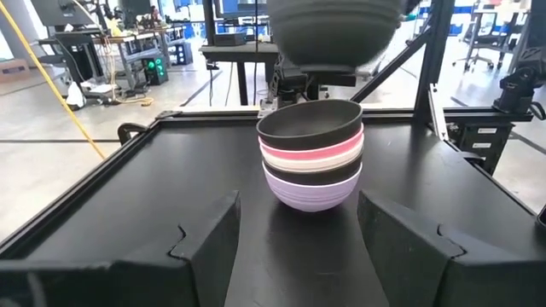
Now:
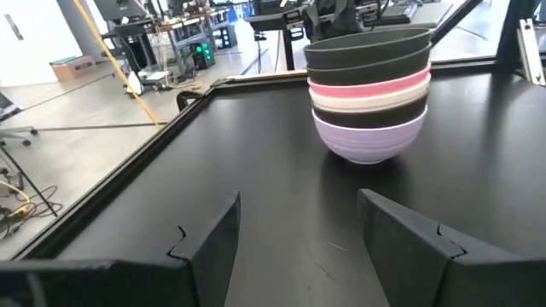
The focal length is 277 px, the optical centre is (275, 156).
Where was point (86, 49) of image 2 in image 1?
[18, 51]
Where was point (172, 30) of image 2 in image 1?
[123, 42]
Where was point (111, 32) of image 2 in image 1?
[51, 39]
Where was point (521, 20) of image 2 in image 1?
[431, 84]
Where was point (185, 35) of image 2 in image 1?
[137, 49]
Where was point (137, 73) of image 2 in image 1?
[80, 84]
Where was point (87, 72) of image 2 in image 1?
[17, 77]
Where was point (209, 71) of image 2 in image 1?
[161, 87]
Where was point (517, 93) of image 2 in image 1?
[429, 146]
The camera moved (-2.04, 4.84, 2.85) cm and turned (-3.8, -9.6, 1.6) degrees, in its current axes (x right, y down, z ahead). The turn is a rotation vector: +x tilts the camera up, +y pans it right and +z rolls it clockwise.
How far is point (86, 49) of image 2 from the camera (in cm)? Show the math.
Match in image 1: (18, 51)
Lens distortion: small
Without the rotation = (18, 51) rotated by (3.8, 9.6, -1.6) degrees = (86, 50)
Shift in y = 50 - 49 = 1 px, too small to triangulate
Estimated depth ≈ 579.2 cm
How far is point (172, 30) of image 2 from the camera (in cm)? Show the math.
Match in image 1: (123, 42)
Lens distortion: small
Without the rotation = (123, 42) rotated by (3.8, 9.6, -1.6) degrees = (172, 33)
Shift in y = 33 - 30 = 3 px, too small to triangulate
Estimated depth ≈ 448.0 cm
